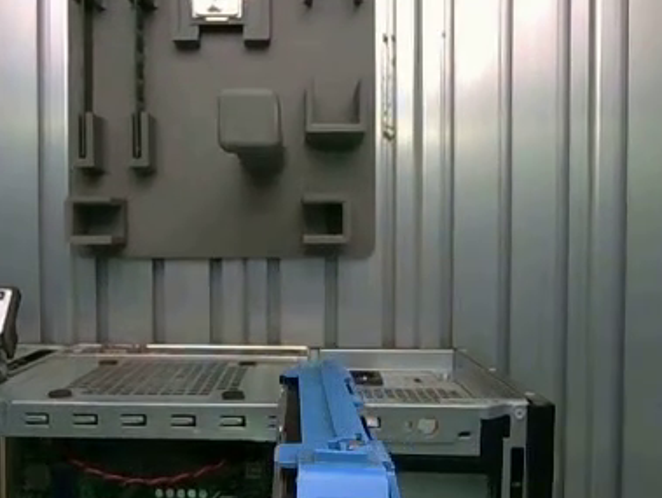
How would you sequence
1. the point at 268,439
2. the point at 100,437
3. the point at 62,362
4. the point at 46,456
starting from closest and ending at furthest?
the point at 268,439, the point at 100,437, the point at 62,362, the point at 46,456

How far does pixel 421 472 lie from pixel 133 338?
23.9cm

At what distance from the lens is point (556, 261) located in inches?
19.11

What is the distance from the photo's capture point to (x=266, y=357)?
42.3 cm

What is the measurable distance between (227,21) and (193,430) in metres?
0.277

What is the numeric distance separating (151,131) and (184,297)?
114 millimetres

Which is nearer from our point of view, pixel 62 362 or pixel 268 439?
pixel 268 439

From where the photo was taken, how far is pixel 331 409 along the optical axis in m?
0.178

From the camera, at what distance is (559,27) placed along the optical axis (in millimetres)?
486

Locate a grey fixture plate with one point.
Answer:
[226,93]

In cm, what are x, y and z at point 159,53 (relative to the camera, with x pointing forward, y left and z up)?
(46.3, 11.6, 13.2)

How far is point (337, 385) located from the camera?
8.25 inches

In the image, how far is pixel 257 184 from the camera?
0.469 meters

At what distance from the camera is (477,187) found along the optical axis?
0.484 metres

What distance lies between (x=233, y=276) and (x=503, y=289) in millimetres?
188

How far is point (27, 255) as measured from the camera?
1.548 ft

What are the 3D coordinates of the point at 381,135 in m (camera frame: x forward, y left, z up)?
(0.485, -0.035, 0.078)

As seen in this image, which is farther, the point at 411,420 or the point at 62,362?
the point at 62,362
